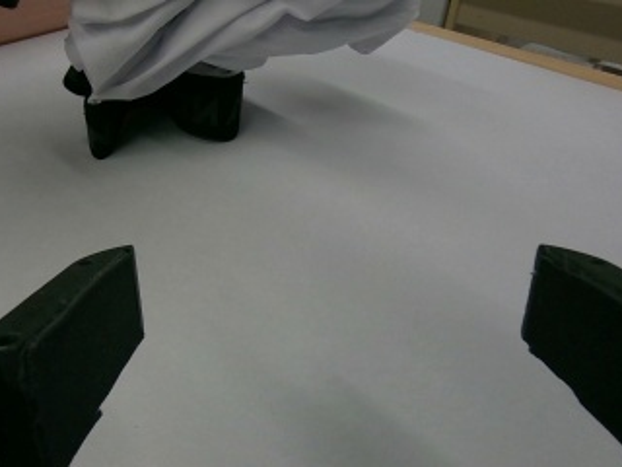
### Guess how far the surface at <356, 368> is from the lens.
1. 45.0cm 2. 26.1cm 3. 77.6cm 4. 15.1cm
4

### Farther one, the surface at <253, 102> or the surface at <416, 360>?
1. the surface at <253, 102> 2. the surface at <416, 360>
1

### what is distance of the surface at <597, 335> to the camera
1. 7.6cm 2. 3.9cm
1

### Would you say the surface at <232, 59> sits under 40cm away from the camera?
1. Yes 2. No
1

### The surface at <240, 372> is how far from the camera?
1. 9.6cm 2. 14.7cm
2

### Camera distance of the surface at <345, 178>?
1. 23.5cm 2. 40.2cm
1

